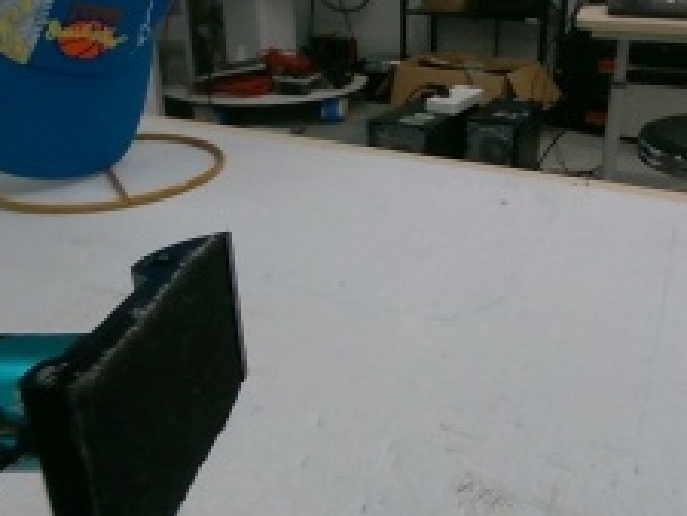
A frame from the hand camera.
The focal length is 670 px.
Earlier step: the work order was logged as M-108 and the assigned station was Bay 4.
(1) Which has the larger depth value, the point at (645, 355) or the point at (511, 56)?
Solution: the point at (511, 56)
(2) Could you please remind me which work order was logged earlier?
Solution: The work order logged earlier was M-108.
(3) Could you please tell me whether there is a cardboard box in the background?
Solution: Yes, there is.
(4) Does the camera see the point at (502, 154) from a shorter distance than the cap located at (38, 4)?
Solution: no
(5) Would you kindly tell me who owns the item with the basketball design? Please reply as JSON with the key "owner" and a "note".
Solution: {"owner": null, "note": "The photo can't show who owns it."}
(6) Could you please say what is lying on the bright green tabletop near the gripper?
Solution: The tabletop is actually white.
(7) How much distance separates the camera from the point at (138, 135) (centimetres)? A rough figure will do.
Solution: 56 centimeters
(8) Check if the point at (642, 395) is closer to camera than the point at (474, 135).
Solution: yes
